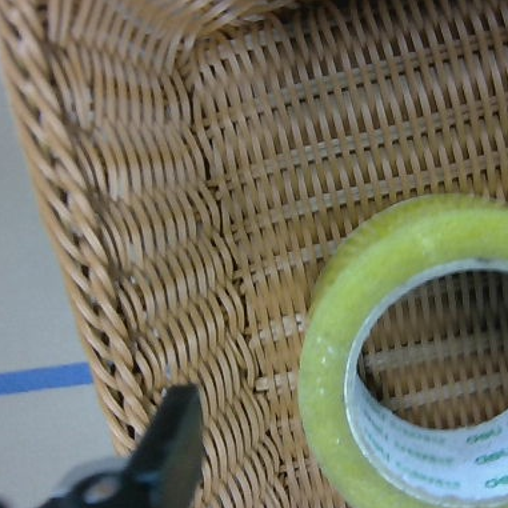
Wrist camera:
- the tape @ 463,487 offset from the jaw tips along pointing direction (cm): 4.0
